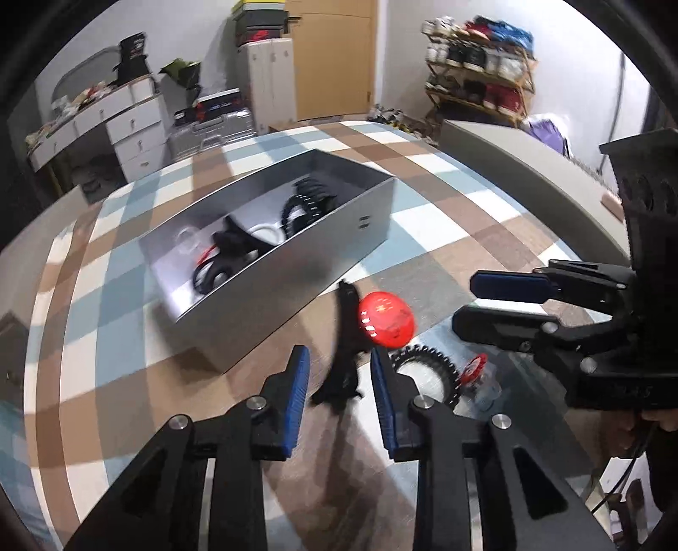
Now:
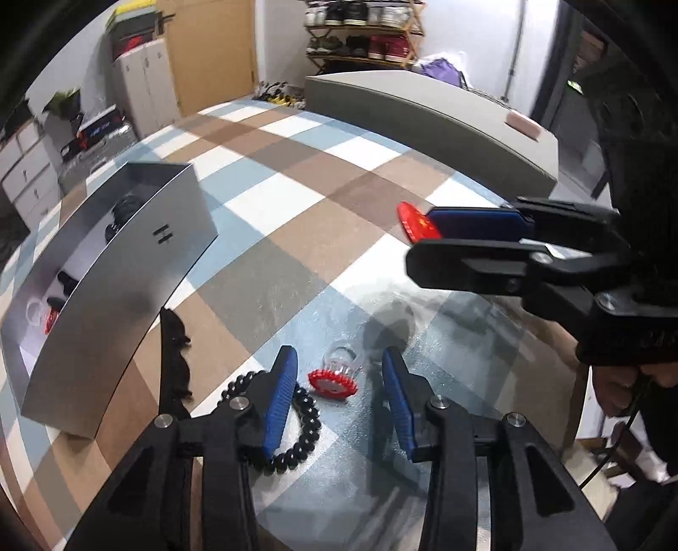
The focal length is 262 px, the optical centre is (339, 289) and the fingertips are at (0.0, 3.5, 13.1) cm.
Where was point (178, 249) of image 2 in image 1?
[362, 238]
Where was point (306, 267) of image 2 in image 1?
[459, 285]
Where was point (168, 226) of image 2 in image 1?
[369, 217]
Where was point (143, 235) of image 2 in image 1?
[352, 217]
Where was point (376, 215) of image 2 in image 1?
[505, 260]
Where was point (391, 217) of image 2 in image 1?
[515, 264]
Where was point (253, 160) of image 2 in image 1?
[406, 184]
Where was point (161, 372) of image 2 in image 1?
[338, 331]
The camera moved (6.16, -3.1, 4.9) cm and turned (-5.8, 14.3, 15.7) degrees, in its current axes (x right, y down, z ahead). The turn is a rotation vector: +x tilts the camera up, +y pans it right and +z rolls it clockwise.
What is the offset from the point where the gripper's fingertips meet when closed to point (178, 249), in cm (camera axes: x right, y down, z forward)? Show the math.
In image 1: (362, 238)
Lens distortion: too large to triangulate
Depth by eye ≈ 14.5 cm
Right of the camera ≈ -10.5 cm
Down from the camera ≈ -2.6 cm
From the fingertips = (right, down, depth) − fingertips = (-10.5, -2.6, 14.5) − (0.0, 3.5, 13.1) = (-10.5, -6.1, 1.4) cm
If I closed now, would that point be between the fingertips? no
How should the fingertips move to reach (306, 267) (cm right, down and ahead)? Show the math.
In image 1: (459, 285)
Lens distortion: too large to triangulate
Depth by eye ≈ 16.9 cm
Right of the camera = (x − centre x) × depth / focal length = (306 − 339) × 16.9 / 262 = -2.1 cm
Down from the camera = (y − centre y) × depth / focal length = (267 − 289) × 16.9 / 262 = -1.4 cm
From the fingertips = (right, down, depth) − fingertips = (-2.1, -1.4, 16.9) − (0.0, 3.5, 13.1) = (-2.1, -4.9, 3.8) cm
If I closed now, would that point be between the fingertips? no
